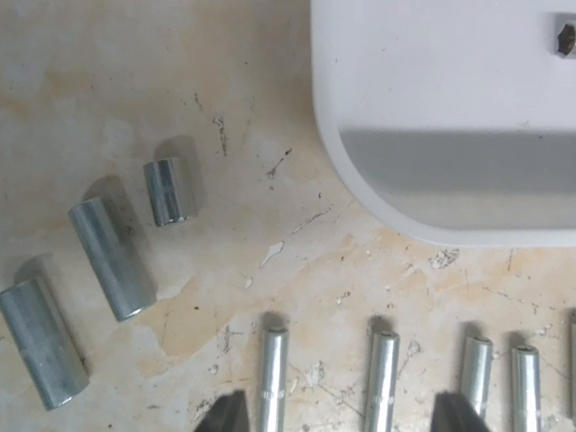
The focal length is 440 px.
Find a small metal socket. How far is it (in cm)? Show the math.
Pixel: (30, 310)
Endpoints: (17, 284), (69, 398)
Span in the image = sqrt((69 - 17)^2 + (398 - 284)^2) = 125 px
Actual span ≈ 4.7 cm
Depth = focal length * actual span / span in the image = 440 * 4.7 / 125 = 16.5 cm
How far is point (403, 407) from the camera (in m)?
0.204
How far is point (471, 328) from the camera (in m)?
0.210
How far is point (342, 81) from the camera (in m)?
0.205
